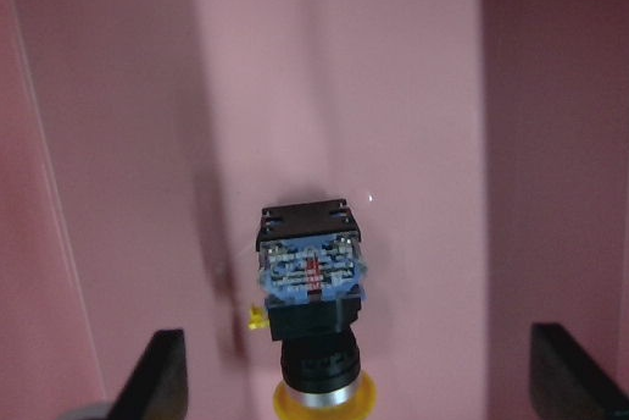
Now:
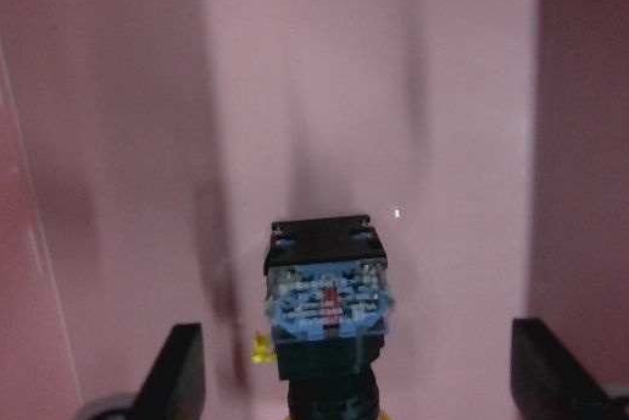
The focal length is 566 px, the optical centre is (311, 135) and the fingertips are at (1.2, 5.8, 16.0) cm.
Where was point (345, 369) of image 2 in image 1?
[328, 329]
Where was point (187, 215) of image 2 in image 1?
[188, 204]
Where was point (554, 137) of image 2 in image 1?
[501, 127]
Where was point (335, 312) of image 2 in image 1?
[317, 279]
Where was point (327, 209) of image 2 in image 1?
[309, 195]
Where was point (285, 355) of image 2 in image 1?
[277, 319]
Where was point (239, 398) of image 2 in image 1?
[239, 367]
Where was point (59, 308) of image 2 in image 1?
[79, 289]
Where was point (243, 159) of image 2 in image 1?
[236, 154]
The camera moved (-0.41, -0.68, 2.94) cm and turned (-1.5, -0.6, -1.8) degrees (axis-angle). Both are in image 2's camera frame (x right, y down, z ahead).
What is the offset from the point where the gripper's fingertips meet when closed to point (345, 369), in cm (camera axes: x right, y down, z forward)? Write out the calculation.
Same point in image 1: (328, 329)
Lens distortion: small
Without the rotation = (328, 329) rotated by (1.5, 0.6, 1.8) degrees = (328, 313)
Shift in y = 313 - 369 = -56 px
Pixels from centre = 313 - 135 = 178 px
Depth = (focal length × move down - pixels from centre × move ahead) / shift = (566 × (-0.68) - 178 × 2.94) / (-56) = (-384.88 - 523.32) / (-56) = -908.2 / (-56) = 16.2 cm
Right of the camera = (x - centre x) × depth / focal length = (345 - 311) × 16.2 / 566 = 1.0 cm
Down from the camera = (y - centre y) × depth / focal length = (369 - 135) × 16.2 / 566 = 6.7 cm
Offset = (right, down, depth) - fingertips = (1.0, 6.7, 16.2) - (1.2, 5.8, 16.0) = (-0.2, 0.9, 0.2) cm
Between the fingers? yes
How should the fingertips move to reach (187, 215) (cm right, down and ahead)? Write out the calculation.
Same point in image 1: (188, 204)
Lens distortion: small
Without the rotation = (188, 204) rotated by (1.5, 0.6, 1.8) degrees = (193, 185)
Shift in y = 185 - 215 = -30 px
Pixels from centre = 185 - 135 = 50 px
Depth = (focal length × move down - pixels from centre × move ahead) / shift = (566 × (-0.68) - 50 × 2.94) / (-30) = (-384.88 - 147) / (-30) = -531.88 / (-30) = 17.7 cm
Right of the camera = (x - centre x) × depth / focal length = (187 - 311) × 17.7 / 566 = -3.9 cm
Down from the camera = (y - centre y) × depth / focal length = (215 - 135) × 17.7 / 566 = 2.5 cm
Offset = (right, down, depth) - fingertips = (-3.9, 2.5, 17.7) - (1.2, 5.8, 16.0) = (-5.1, -3.3, 1.7) cm
Between the fingers? no
